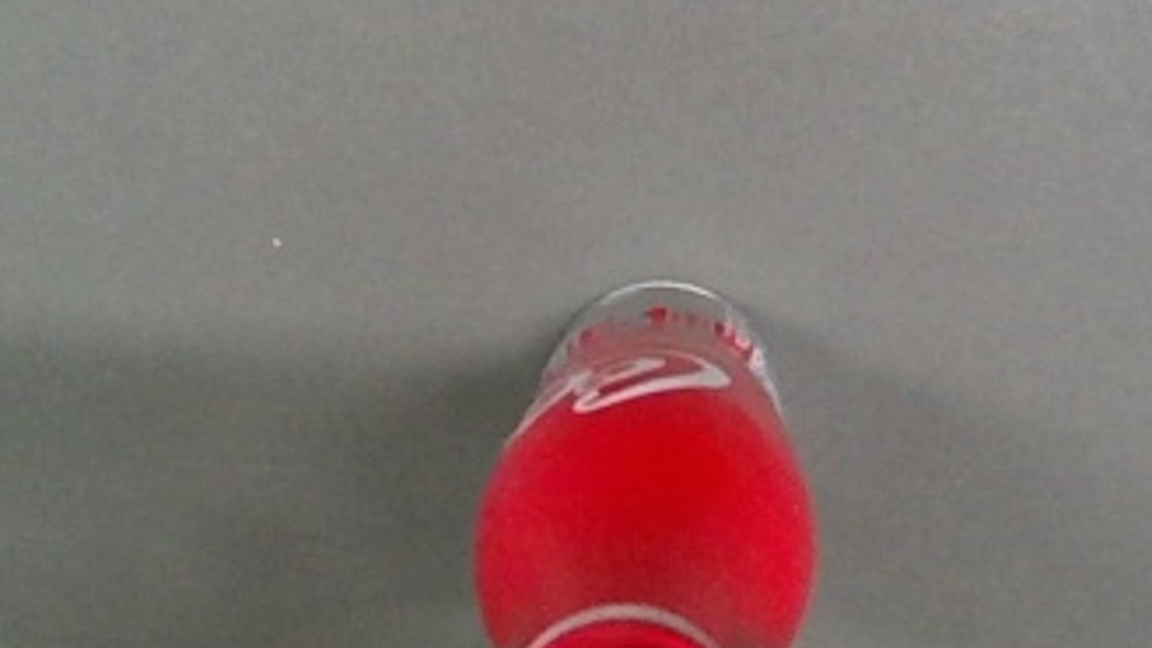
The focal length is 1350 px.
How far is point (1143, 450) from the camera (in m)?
0.319
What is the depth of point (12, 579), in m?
0.318
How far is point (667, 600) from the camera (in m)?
0.159
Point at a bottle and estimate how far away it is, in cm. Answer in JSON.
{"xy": [646, 527], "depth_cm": 17.1}
